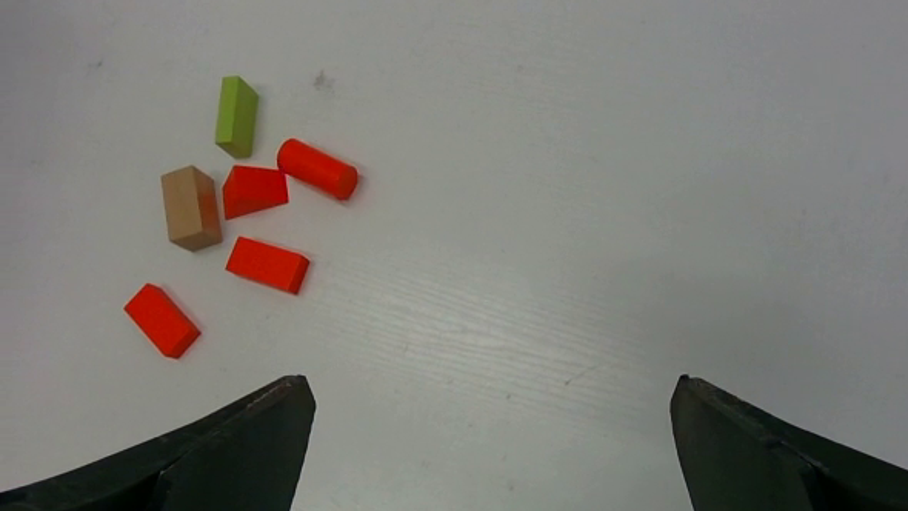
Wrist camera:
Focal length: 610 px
* **Euclidean distance to the red cylinder at [310, 165] from fingertips:** 29.0 centimeters.
* **the tan block at [190, 188] horizontal side vs hand:** Left.
* **fingertips to the red wedge-like block at [254, 188]:** 31.6 centimeters.
* **the red rectangular block at [279, 268] distance from fingertips:** 28.1 centimeters.
